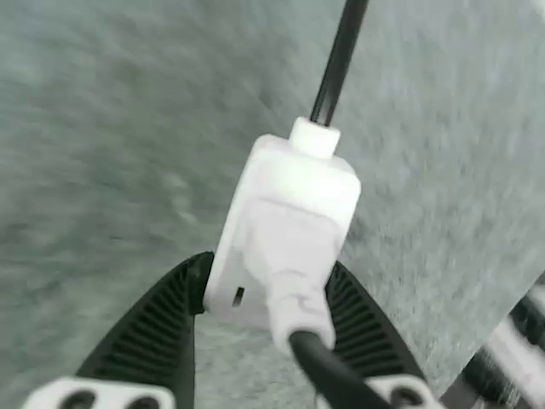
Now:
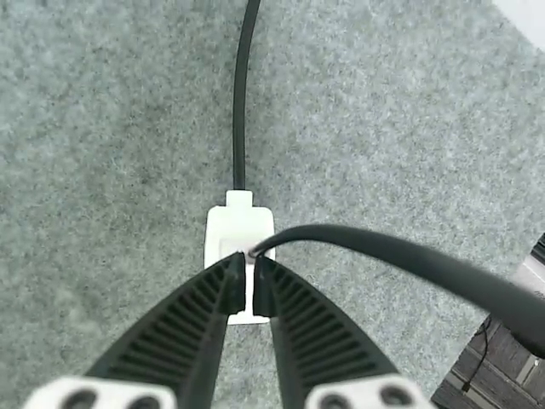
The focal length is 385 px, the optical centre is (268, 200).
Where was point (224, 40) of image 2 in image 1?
out of view
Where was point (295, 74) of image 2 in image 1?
[399, 37]
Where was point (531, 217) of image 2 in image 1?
out of view
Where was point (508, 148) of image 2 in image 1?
out of view
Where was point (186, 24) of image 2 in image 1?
out of view
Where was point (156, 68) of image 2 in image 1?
out of view
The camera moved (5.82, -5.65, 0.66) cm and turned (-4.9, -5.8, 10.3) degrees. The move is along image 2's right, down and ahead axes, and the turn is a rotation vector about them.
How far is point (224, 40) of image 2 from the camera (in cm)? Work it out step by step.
Same point in image 1: out of view, so can't triangulate
Estimated depth ≈ 17.7 cm
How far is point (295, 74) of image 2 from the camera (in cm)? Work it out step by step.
Same point in image 1: (399, 37)
Lens distortion: small
Corrected for the turn = (399, 37) rotated by (4.9, 5.8, -10.3) degrees = (413, -37)
Shift in x = 413 - 295 = 118 px
Pixels from centre = 413 - 268 = 145 px
Depth = (focal length · move right - pixels from centre · move ahead) / shift = (385 · 5.82 - 145 · 0.66) / 118 = (2240.7 - 95.7) / 118 = 2145 / 118 = 18.2 cm
